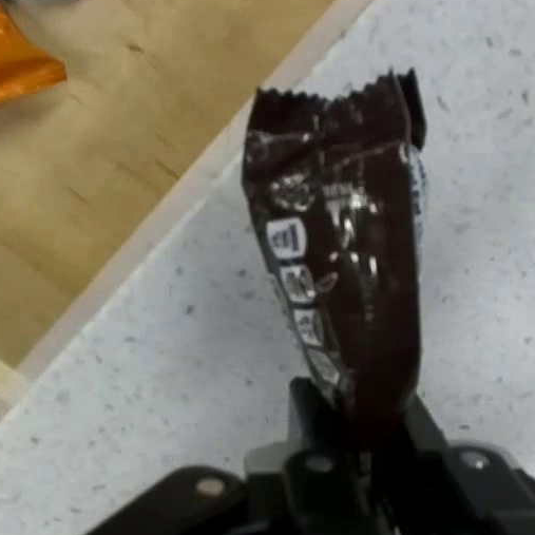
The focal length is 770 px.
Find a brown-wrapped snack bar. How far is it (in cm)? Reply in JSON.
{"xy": [335, 179], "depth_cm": 12.2}
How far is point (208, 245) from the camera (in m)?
0.194
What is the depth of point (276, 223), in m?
0.126
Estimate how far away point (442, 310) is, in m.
0.204
